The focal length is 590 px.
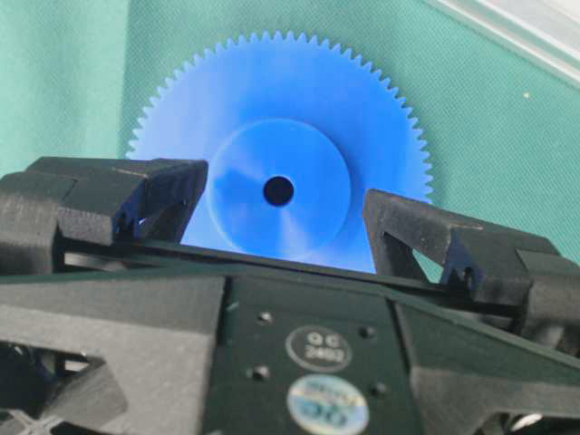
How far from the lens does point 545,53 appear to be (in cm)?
20.1

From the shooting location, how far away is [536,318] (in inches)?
4.58

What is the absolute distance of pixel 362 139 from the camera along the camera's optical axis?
21.2cm

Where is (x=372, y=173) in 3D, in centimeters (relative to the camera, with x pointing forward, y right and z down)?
(21.4, 3.1, -1.9)

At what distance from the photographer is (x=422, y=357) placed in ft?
0.295

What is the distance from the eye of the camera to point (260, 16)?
20.9 cm

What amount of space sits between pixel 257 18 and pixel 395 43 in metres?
0.049

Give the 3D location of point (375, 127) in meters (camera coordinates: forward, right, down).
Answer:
(0.210, 0.032, -0.035)

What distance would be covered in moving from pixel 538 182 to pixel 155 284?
0.161 metres

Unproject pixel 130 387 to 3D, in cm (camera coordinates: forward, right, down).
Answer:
(8.5, -2.2, 2.3)

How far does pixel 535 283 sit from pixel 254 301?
0.197ft

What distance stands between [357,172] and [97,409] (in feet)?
0.465

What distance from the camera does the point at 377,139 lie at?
0.692 feet

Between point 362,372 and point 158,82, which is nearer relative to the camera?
point 362,372

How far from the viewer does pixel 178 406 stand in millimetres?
82

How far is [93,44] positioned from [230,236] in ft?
0.282

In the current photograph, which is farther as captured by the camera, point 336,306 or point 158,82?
point 158,82

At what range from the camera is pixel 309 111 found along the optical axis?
211 mm

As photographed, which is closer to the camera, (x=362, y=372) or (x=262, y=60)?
(x=362, y=372)

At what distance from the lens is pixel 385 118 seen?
20.9cm
